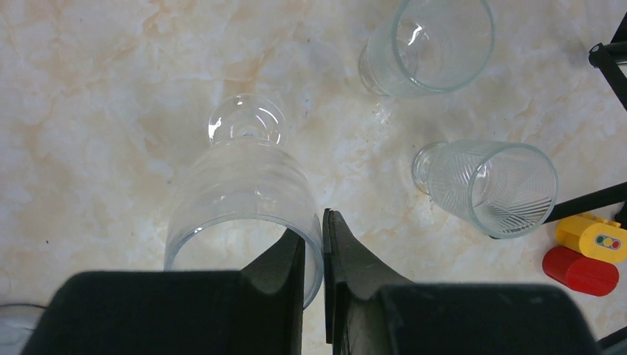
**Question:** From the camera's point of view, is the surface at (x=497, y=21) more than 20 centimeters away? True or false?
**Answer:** true

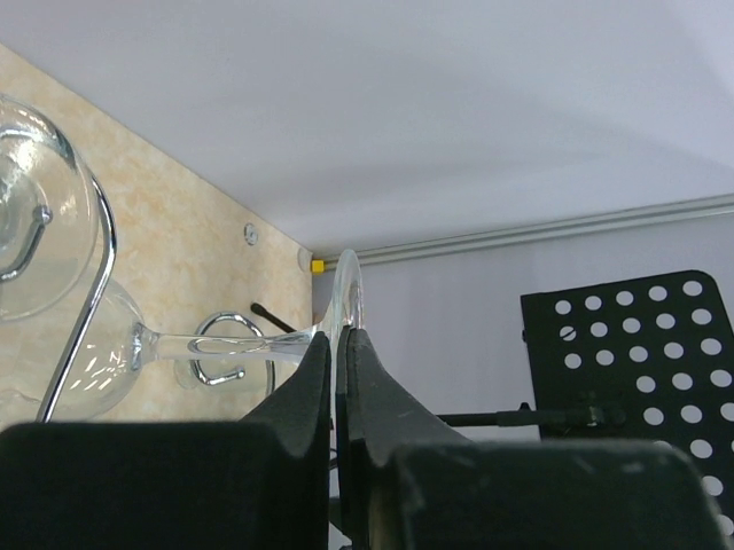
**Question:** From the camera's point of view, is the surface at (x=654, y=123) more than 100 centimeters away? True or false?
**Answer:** false

